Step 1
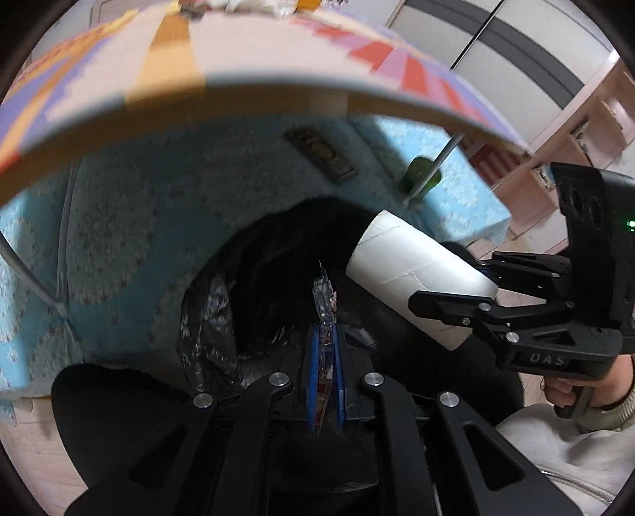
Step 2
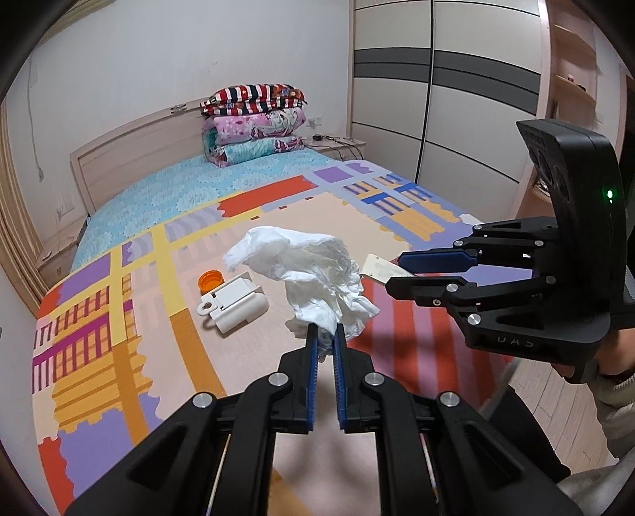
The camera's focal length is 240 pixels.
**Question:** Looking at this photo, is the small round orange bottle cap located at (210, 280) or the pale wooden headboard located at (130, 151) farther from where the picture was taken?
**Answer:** the pale wooden headboard

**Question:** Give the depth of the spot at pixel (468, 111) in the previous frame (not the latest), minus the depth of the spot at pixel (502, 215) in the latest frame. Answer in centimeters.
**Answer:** -116.8 centimetres

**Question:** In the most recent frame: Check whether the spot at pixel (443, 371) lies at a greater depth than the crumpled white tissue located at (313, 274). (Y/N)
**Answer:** Y

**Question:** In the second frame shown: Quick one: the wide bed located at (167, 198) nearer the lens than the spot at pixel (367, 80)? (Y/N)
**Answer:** Y

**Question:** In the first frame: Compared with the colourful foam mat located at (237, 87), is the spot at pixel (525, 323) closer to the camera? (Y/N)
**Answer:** N

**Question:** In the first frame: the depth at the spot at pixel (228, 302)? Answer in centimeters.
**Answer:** 14.1 centimetres

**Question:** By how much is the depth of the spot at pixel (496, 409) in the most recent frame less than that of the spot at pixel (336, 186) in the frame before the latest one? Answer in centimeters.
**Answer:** 26.7 centimetres

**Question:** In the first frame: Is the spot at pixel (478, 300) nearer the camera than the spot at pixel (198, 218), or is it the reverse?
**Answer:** the spot at pixel (478, 300)

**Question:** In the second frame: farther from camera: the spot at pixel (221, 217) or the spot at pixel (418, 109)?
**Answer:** the spot at pixel (418, 109)

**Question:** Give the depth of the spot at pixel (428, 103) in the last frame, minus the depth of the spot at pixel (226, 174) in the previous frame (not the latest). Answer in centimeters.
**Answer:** 103.7 centimetres

